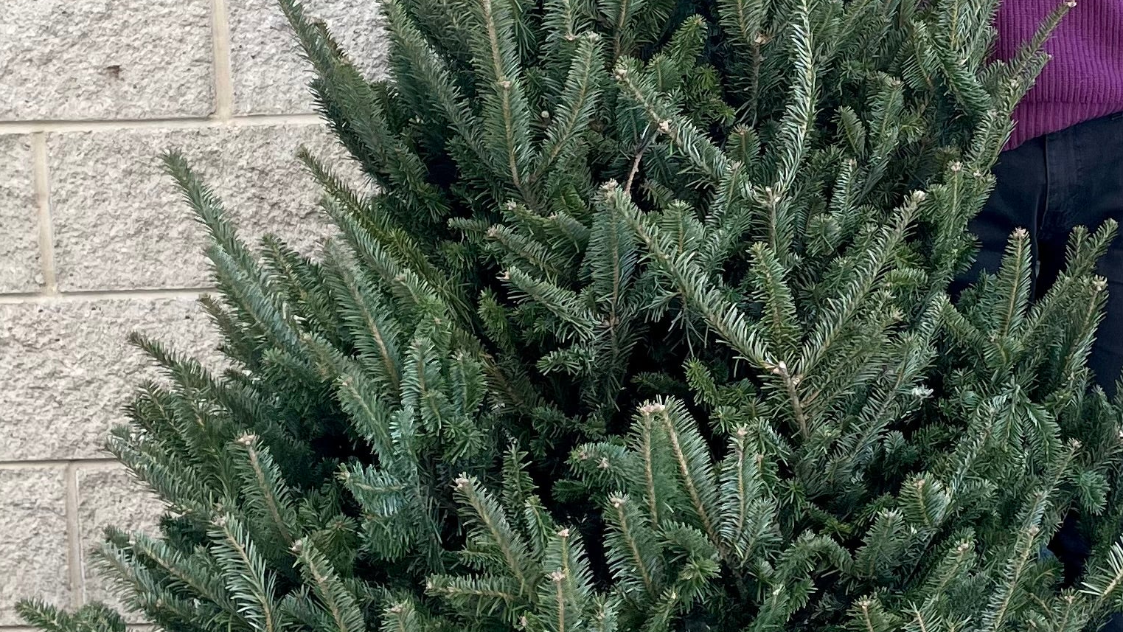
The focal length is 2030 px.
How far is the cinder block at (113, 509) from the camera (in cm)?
349.0
